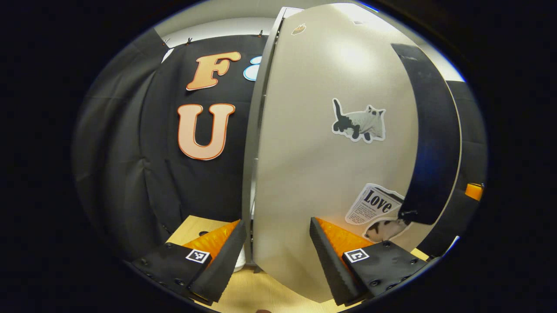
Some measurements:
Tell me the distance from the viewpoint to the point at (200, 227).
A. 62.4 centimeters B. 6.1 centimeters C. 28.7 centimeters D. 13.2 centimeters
A. 62.4 centimeters
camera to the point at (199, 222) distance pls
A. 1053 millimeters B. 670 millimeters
B. 670 millimeters
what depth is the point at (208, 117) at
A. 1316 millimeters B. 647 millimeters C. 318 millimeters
B. 647 millimeters
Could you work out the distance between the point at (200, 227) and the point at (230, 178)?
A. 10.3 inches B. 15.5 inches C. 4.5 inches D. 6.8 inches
B. 15.5 inches
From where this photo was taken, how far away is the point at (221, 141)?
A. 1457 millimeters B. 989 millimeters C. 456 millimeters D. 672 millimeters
D. 672 millimeters
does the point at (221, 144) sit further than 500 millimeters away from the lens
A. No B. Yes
B. Yes
